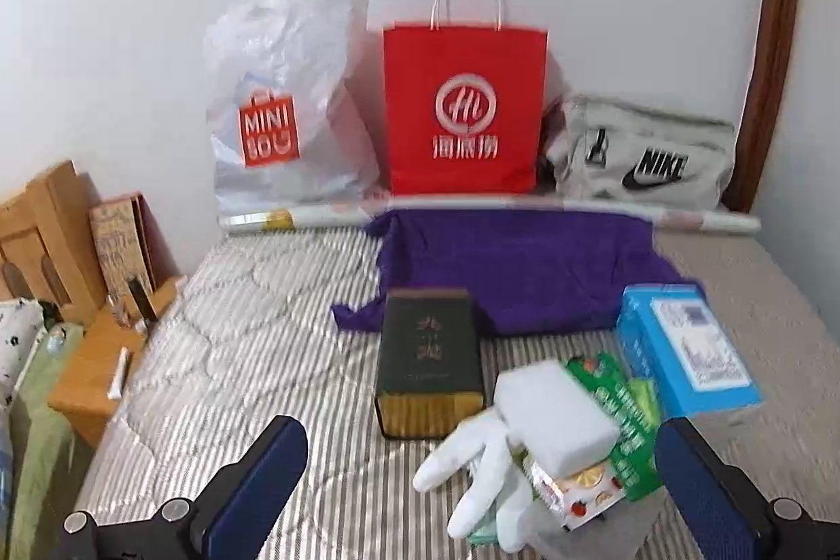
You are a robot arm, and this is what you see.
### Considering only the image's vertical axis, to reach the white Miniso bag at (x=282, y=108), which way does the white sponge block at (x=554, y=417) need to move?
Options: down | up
up

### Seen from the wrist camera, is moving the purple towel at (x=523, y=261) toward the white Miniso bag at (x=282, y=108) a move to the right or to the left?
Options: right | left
left

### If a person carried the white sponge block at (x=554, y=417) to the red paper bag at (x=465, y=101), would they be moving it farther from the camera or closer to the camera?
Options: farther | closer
farther

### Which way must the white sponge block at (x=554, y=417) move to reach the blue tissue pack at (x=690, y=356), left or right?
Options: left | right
right

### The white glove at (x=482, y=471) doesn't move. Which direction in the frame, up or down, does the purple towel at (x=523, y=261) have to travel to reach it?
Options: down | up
down

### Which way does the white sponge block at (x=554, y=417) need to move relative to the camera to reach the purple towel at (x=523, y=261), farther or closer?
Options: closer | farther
farther

